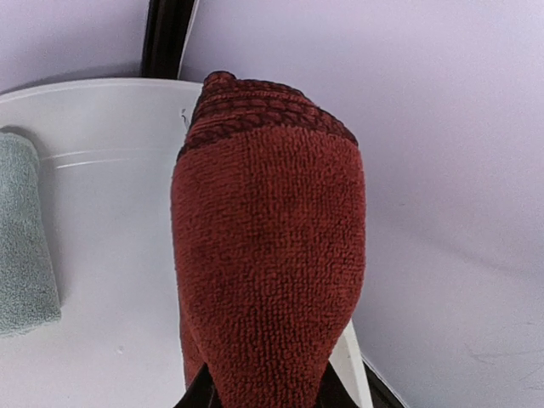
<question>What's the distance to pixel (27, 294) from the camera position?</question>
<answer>13.2 cm</answer>
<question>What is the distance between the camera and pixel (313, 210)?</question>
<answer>6.8 cm</answer>
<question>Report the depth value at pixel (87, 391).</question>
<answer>15.2 cm</answer>
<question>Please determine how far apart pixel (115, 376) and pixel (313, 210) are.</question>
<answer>19.5 cm</answer>
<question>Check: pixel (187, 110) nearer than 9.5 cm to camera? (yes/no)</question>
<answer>no</answer>
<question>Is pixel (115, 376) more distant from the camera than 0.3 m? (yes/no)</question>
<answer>no</answer>
